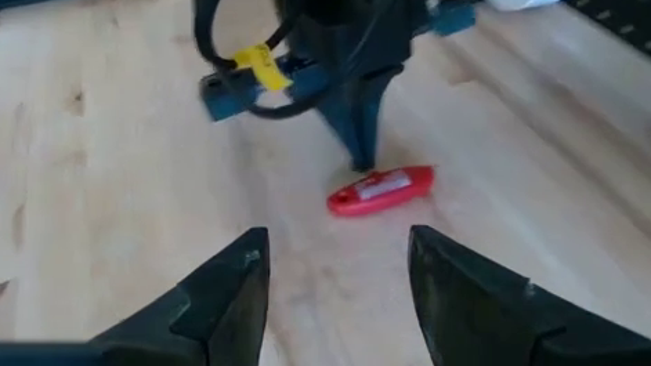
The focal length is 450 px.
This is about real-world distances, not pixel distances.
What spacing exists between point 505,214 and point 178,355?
29.4 cm

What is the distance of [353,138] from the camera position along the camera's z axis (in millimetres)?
314

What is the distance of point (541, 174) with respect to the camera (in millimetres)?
330

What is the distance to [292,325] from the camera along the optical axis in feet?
0.84

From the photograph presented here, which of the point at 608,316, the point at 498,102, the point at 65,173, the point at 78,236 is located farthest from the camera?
the point at 498,102

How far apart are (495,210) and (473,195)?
0.058 feet

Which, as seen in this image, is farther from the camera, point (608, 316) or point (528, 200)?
point (528, 200)

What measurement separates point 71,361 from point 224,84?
243mm

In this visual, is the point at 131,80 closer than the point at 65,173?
No

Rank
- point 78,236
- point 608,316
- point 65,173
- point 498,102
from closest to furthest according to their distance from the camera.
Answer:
1. point 608,316
2. point 78,236
3. point 65,173
4. point 498,102

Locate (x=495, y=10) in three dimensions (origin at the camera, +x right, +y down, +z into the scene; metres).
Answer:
(0.179, -0.183, 0.478)

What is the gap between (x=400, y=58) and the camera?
27.1cm

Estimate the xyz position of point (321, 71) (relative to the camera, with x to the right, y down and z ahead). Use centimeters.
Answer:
(-0.3, -6.9, 27.5)

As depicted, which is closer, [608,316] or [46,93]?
[608,316]

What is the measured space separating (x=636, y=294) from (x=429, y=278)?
0.24 metres

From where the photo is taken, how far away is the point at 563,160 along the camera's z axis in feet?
1.11

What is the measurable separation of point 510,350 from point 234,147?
0.986ft

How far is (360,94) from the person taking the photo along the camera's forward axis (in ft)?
0.98

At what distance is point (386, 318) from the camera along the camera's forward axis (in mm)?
260

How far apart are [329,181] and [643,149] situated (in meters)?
0.24

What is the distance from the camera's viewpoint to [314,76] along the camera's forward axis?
27.8 centimetres

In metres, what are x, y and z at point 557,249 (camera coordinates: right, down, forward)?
(0.145, 0.041, 0.290)

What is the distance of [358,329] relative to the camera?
0.26 m
